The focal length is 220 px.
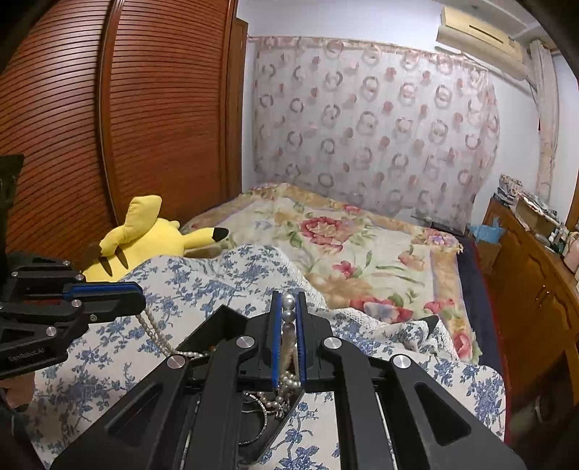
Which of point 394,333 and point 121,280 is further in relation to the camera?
point 394,333

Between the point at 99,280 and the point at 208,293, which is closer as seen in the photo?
the point at 208,293

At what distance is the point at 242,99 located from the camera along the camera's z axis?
70.40 inches

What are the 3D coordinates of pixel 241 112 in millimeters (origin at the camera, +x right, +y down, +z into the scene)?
(-456, -1268, 1855)

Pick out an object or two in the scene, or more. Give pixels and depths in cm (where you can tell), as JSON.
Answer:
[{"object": "box", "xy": [220, 321], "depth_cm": 24.8}, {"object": "strand", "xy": [155, 332]}, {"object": "wooden slatted door", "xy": [145, 126], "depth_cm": 67.2}]

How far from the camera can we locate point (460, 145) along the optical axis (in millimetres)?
1309

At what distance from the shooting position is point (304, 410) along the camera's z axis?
19.4cm

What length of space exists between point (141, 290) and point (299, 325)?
0.361ft

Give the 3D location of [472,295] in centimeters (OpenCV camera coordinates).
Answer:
(80.6, 22.5, 70.8)

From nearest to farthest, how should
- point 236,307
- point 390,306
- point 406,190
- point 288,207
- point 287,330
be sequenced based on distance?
point 287,330 → point 236,307 → point 390,306 → point 288,207 → point 406,190

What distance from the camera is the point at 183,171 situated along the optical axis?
0.97m

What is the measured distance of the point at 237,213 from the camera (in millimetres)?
1103

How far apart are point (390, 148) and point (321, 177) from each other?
700mm

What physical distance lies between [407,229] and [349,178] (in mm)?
931

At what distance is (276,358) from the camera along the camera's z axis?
75mm

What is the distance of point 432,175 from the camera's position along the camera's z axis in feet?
5.12

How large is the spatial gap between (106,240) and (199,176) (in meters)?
0.73

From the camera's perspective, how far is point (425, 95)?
1.26 metres
